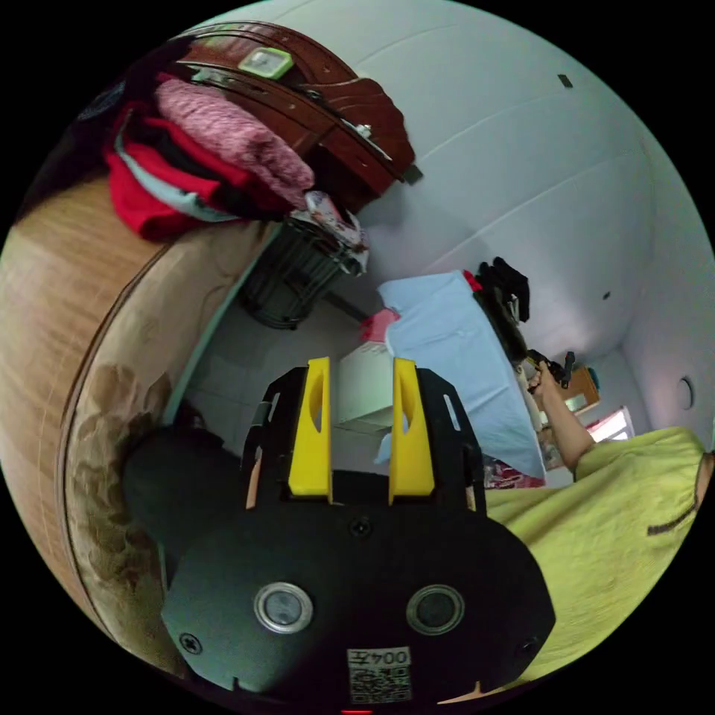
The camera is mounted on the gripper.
**Question:** The spot at (504, 325) — depth? Measure in millimeters. Return JSON.
**Answer:** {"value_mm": 714}

**Question:** Estimate how far from the lens the spot at (251, 189) is. Measure in millimeters. Return JSON.
**Answer:** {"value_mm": 392}

**Question:** For this image, determine the depth of the spot at (269, 196). Measure in millimeters. Return JSON.
**Answer:** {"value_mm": 458}

**Question:** I want to know how far the spot at (232, 203) is from the camera. Measure in millimeters. Return JSON.
**Answer:** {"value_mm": 370}

**Question:** Is the spot at (513, 350) in front of the spot at (231, 201), as seen from the camera? Return JSON.
**Answer:** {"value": false}

**Question:** depth of the spot at (253, 198)
Measure in millimeters. Return JSON.
**Answer:** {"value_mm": 418}

